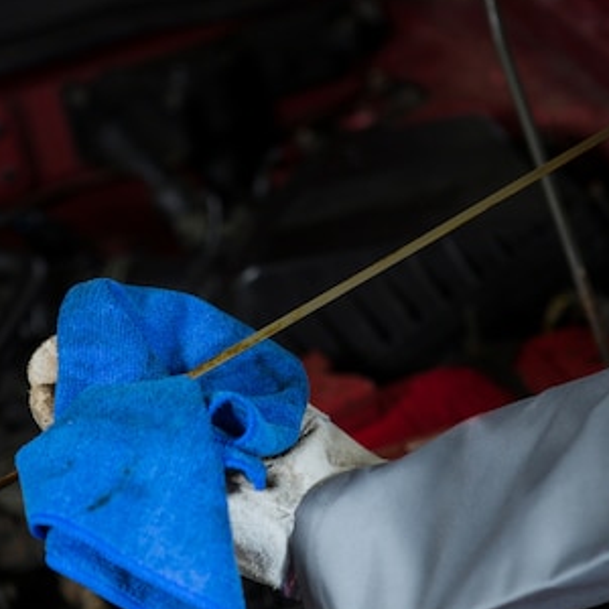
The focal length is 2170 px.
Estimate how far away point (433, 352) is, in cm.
159.6
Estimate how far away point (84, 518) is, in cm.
105.3
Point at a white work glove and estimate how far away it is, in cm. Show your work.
Pixel: (244, 500)
Edge pixels: (29, 386), (297, 500)
Size in pixels = sqrt((297 - 29)^2 + (500 - 386)^2) = 291 px
Actual size: about 15.3 cm
Distance from the camera = focal length * actual size / size in pixels = 2170 * 15.3 / 291 = 114.1 cm
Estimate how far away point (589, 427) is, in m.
1.078
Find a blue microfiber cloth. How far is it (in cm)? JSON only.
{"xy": [155, 459], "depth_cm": 106.9}
